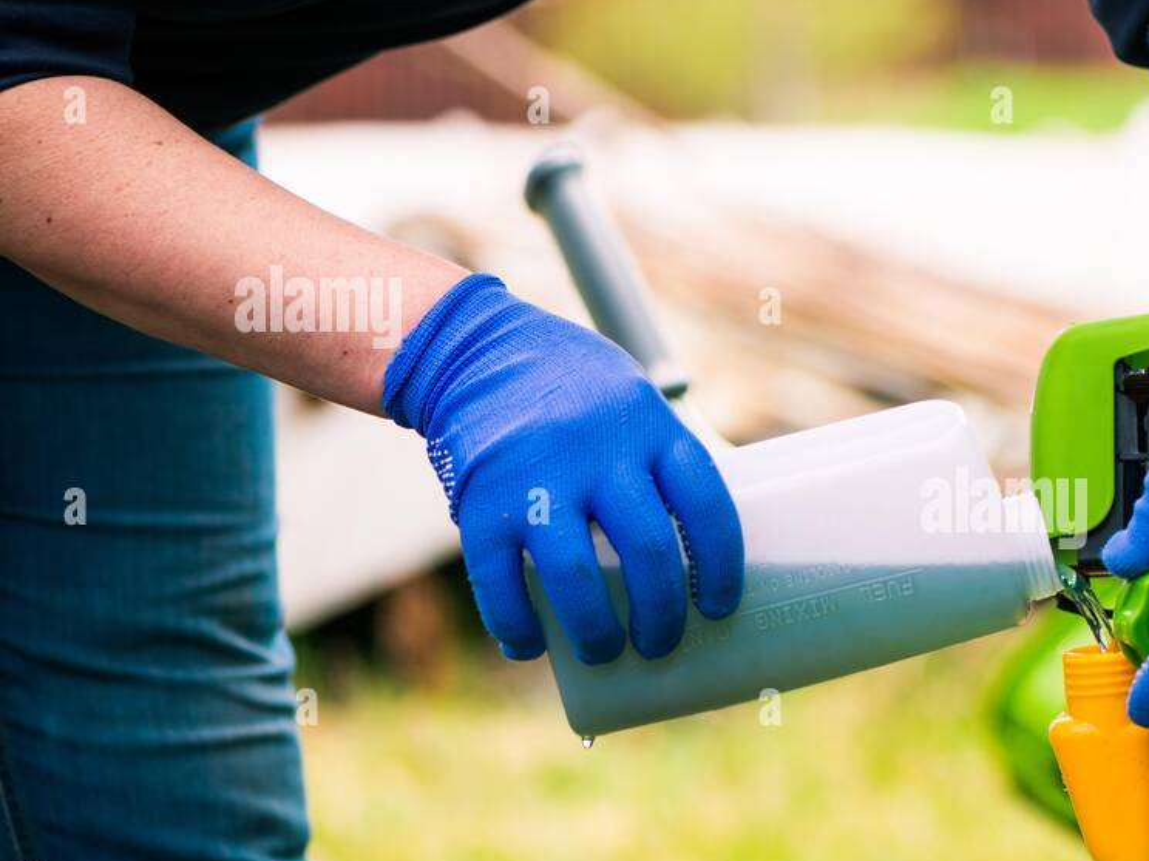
Let me know the depth of the white plastic bottle. (Unit: cm) Answer: 113.6
Depth of the surface at (712,591) from the viewer? (Unit: cm) Answer: 110.7
Checking: how far is the surface at (34,363) from my camera right now? (Unit: cm) Answer: 130.4
what's the real distance the white plastic bottle at (831,570) to the surface at (99,65)
(Unit: cm) Answer: 31.4
What's the as-the-crow-flies distance from the surface at (712,591) to the surface at (834,642)? (Unit: cm) Answer: 5.6
distance camera the surface at (834,642)
(Unit: cm) Answer: 114.0
distance from camera to the surface at (99,65)? (Unit: cm) Answer: 110.4
